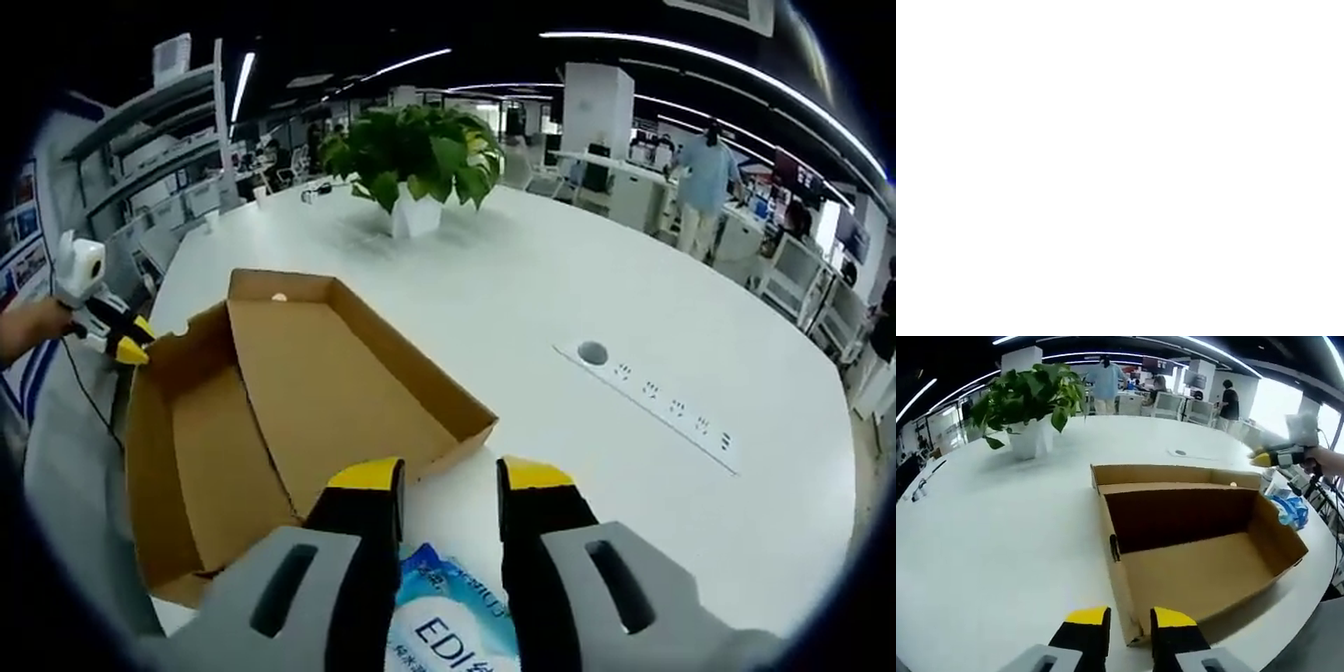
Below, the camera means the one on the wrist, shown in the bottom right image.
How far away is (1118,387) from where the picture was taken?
2303mm

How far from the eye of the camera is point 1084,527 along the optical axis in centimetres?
28.0

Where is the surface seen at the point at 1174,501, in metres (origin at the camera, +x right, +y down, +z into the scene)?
(0.074, -0.005, 0.229)

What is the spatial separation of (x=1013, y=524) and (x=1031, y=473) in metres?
0.181

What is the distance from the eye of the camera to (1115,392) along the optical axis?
7.623 feet

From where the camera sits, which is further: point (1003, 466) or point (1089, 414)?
point (1089, 414)

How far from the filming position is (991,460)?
0.498 m

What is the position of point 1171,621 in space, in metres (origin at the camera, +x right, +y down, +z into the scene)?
(0.028, 0.063, 0.076)

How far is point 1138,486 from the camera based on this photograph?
1.106 ft

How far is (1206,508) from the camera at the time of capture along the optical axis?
9.76 inches

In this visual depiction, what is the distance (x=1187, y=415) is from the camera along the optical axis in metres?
2.878

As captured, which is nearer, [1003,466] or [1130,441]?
[1003,466]

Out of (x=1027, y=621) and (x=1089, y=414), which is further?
(x=1089, y=414)

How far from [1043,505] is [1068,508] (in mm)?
53

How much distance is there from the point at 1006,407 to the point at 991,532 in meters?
0.286

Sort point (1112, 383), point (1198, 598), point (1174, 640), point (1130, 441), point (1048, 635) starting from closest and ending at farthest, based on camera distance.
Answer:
point (1174, 640) → point (1048, 635) → point (1198, 598) → point (1130, 441) → point (1112, 383)

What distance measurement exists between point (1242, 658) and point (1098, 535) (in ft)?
0.926

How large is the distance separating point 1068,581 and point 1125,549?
93 millimetres

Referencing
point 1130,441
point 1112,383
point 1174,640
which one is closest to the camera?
point 1174,640

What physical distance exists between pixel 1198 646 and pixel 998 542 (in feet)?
1.013

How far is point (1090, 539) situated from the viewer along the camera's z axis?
0.261 metres

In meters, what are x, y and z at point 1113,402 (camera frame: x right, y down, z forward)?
(-0.129, -1.630, 2.481)

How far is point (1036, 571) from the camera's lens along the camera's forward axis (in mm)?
211
